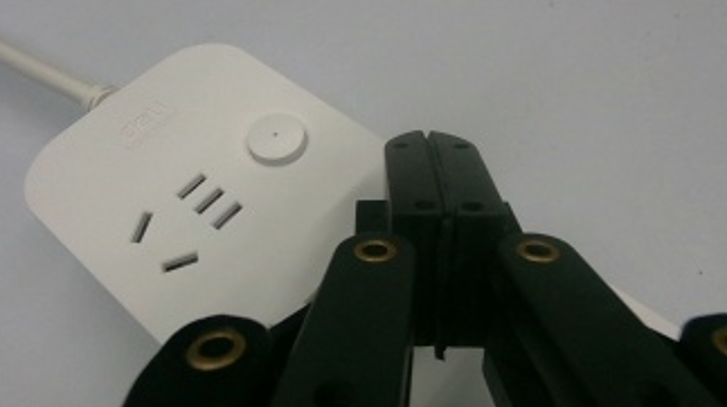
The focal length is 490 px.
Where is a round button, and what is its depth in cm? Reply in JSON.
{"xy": [277, 138], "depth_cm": 12.0}
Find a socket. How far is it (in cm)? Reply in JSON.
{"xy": [201, 183], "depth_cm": 11.6}
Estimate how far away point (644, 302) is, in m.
0.130
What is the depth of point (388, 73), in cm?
17.5
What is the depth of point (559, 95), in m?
0.168
